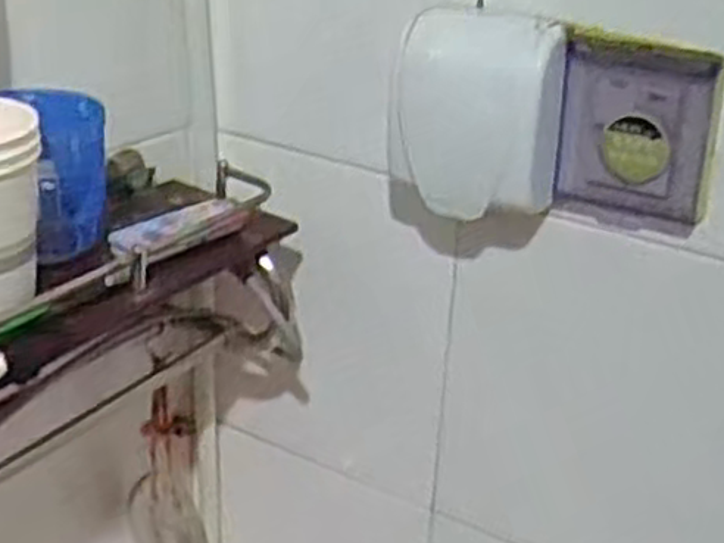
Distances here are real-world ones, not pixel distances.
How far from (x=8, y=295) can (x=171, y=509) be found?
285mm

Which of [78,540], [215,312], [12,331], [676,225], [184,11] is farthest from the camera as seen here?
[78,540]

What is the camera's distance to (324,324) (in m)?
0.76

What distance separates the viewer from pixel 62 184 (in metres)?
0.58

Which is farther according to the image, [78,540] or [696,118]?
[78,540]

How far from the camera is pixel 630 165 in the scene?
57.1 cm

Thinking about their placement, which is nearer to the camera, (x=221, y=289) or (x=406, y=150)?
(x=406, y=150)

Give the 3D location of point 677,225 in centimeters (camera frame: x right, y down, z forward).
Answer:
(17.8, -2.6, 57.7)

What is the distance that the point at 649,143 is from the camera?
1.842 ft

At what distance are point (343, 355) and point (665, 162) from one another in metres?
0.30

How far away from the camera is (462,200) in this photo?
1.976 feet

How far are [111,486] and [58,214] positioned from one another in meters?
0.33

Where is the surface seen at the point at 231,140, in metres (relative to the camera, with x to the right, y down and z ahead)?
(-0.094, -0.094, 0.740)

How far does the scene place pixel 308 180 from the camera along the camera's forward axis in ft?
2.36

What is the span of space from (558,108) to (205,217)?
0.23 meters

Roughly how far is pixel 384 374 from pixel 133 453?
218 mm

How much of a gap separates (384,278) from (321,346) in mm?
91

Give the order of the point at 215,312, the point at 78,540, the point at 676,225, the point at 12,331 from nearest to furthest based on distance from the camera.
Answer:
the point at 12,331, the point at 676,225, the point at 215,312, the point at 78,540

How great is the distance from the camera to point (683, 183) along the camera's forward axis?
0.56m

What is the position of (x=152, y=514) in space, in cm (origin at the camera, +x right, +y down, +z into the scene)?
(-15.9, 18.4, 79.3)

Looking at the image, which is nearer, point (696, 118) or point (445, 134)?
point (696, 118)

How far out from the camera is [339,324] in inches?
29.81

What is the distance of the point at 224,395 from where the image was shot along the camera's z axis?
83.7 cm
